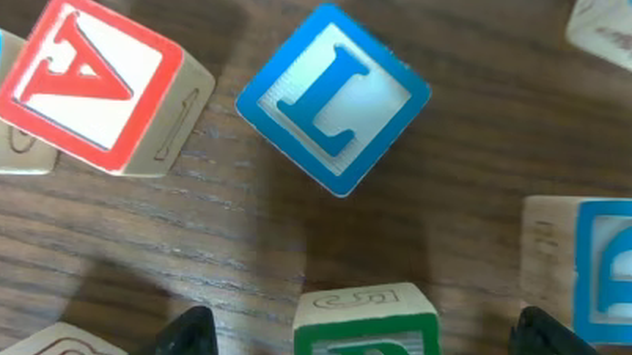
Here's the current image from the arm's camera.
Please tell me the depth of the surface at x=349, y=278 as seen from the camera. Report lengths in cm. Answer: 13.3 cm
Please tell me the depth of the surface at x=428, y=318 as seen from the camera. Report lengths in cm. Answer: 10.3 cm
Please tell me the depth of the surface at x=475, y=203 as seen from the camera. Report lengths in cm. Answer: 13.3 cm
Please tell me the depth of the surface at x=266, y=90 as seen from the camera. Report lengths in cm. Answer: 10.4 cm
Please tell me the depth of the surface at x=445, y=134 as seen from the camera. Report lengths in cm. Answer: 13.3 cm
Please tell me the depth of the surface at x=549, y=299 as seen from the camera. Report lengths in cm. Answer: 11.4 cm
